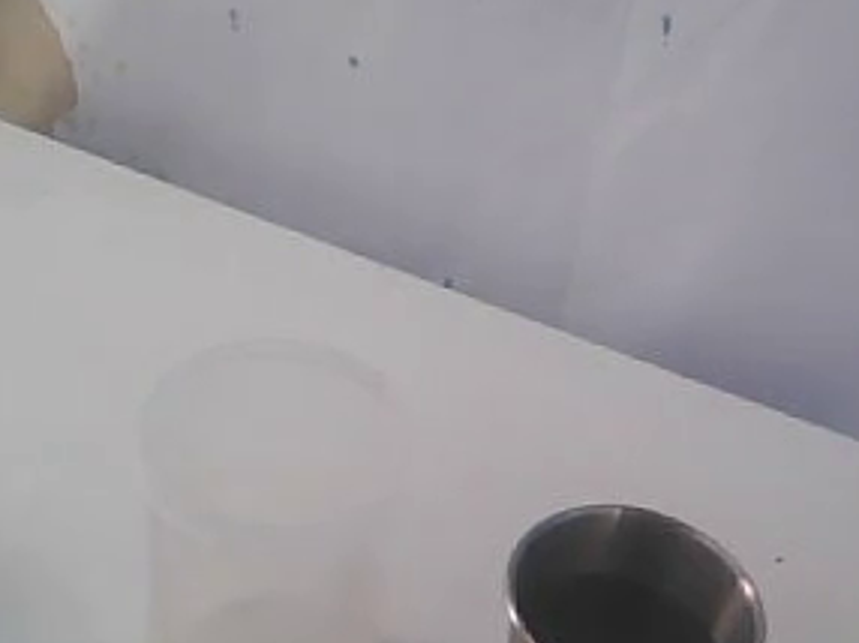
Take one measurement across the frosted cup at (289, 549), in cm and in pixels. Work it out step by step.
True size ≈ 7.9 cm
Opposite edges: (151, 549), (376, 549)
Size in pixels = 376 - 151 = 225 px
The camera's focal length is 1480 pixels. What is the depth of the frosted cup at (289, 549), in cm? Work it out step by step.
Depth = focal length * true size / size in pixels = 1480 * 7.9 / 225 = 52.0 cm
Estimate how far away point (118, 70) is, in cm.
87.0
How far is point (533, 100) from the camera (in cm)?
77.6
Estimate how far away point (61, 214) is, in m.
0.85
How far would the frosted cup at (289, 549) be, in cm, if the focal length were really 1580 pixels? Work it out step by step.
Depth = focal length * true size / size in pixels = 1580 * 7.9 / 225 = 55.5 cm
